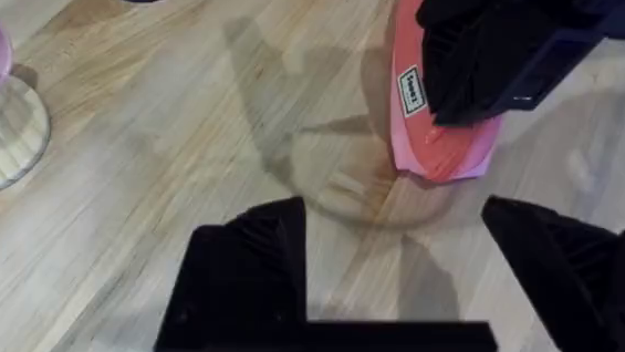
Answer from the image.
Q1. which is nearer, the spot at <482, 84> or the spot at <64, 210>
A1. the spot at <482, 84>

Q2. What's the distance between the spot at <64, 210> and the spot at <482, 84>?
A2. 11.3 inches

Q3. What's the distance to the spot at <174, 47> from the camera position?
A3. 13.6 inches

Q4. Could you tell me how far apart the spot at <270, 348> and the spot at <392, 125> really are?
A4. 10.3 inches

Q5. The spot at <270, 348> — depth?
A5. 3.6 inches

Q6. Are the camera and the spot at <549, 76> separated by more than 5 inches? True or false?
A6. true

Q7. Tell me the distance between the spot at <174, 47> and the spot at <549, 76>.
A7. 11.1 inches

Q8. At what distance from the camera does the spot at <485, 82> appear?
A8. 8.6 inches

